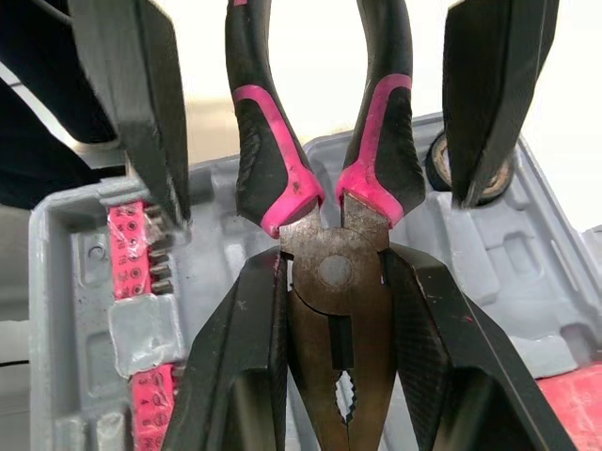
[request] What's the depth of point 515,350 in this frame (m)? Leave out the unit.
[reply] 0.060
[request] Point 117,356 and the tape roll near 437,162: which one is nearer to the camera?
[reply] point 117,356
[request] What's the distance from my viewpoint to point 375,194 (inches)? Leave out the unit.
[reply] 3.4
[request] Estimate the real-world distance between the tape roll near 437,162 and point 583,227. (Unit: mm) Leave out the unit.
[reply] 83
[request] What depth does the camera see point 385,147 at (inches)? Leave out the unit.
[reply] 3.5
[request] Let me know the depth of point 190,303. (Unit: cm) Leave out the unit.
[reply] 17.4
